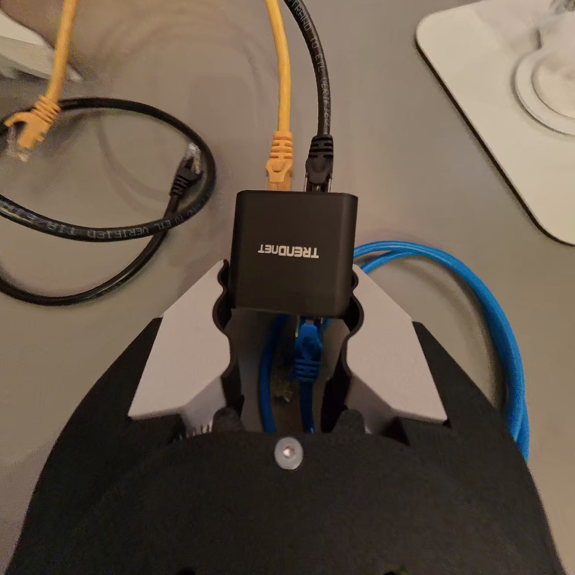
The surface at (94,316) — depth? That's 146 mm.
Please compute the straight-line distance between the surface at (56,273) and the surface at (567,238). It's about 333 mm.
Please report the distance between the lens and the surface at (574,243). 161 mm or so.
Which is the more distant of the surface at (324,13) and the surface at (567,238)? The surface at (324,13) is farther.
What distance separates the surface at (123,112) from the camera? The depth is 181 mm.
